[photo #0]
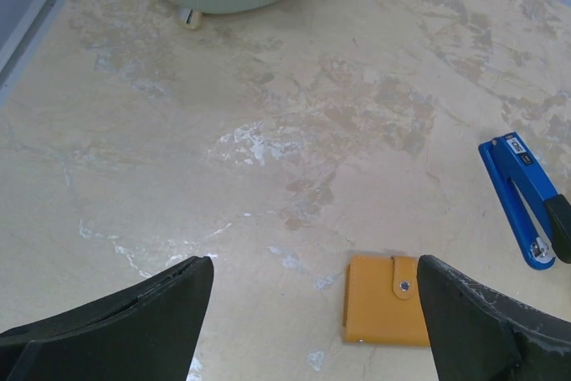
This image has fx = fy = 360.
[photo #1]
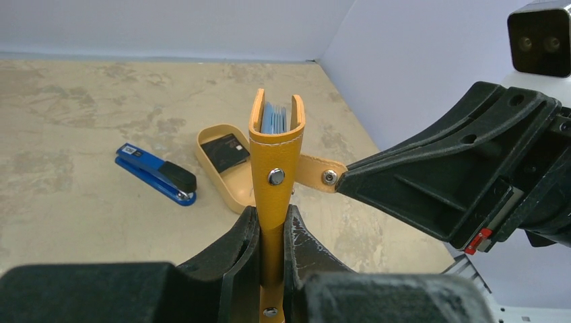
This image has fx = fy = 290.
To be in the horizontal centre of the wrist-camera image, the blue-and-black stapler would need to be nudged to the right.
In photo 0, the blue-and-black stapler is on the right.
